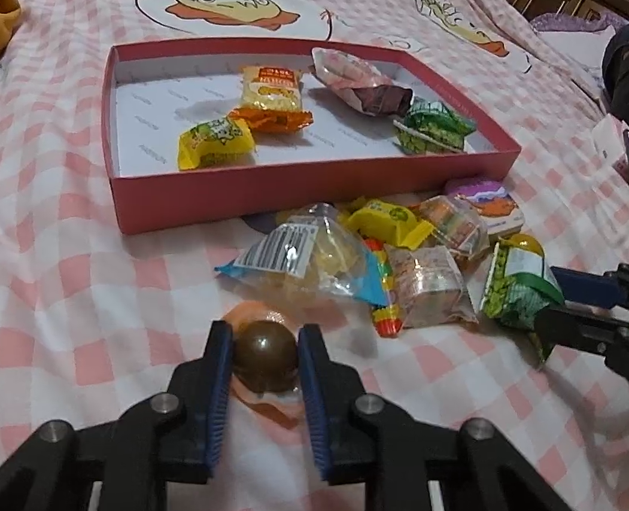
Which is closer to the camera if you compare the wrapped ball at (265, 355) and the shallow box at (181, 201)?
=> The wrapped ball.
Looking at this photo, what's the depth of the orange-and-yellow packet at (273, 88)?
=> 221 mm.
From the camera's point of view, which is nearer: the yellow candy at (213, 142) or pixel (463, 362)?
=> Pixel (463, 362).
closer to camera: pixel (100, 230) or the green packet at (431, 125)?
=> Pixel (100, 230).
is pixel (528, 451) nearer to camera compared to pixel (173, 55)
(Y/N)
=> Y.
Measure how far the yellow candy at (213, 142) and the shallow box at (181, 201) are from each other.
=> 48 mm.
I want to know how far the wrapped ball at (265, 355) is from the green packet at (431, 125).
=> 200 mm.
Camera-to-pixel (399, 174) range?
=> 197 mm.
